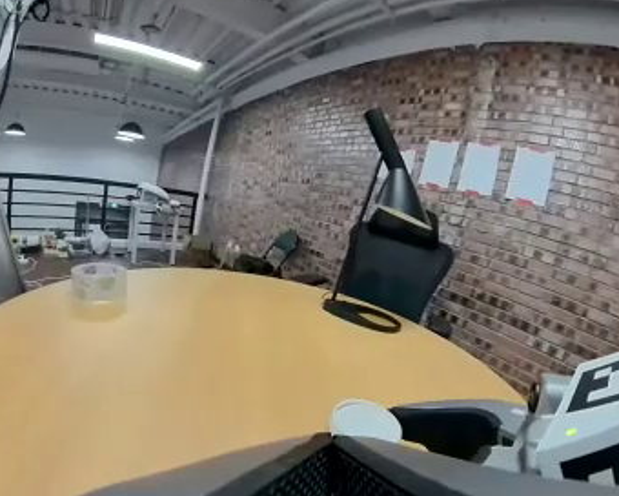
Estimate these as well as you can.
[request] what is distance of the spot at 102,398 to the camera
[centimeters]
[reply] 23.9 centimeters.
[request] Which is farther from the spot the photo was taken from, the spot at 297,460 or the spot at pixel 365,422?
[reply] The spot at pixel 365,422.
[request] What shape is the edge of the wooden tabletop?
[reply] The tabletop has a rounded, curved edge.
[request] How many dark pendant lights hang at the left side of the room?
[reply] Two
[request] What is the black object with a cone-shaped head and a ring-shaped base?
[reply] It looks like a desk lamp.
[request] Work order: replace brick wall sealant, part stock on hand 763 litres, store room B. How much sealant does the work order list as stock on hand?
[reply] 763 litres
